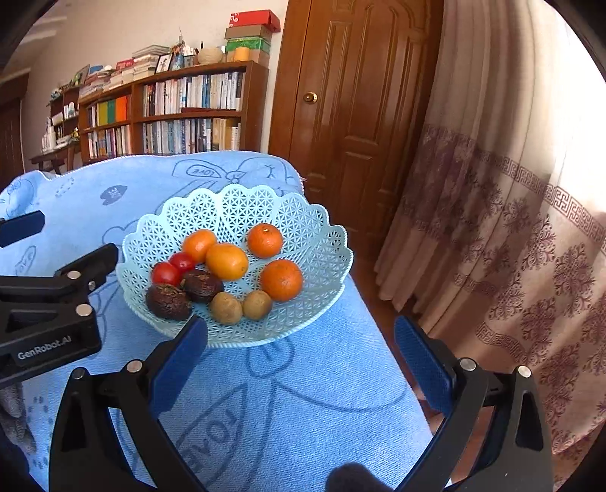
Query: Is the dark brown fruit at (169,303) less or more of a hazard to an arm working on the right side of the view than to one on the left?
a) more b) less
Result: b) less
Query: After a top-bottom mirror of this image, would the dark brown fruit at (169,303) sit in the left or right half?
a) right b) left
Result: b) left
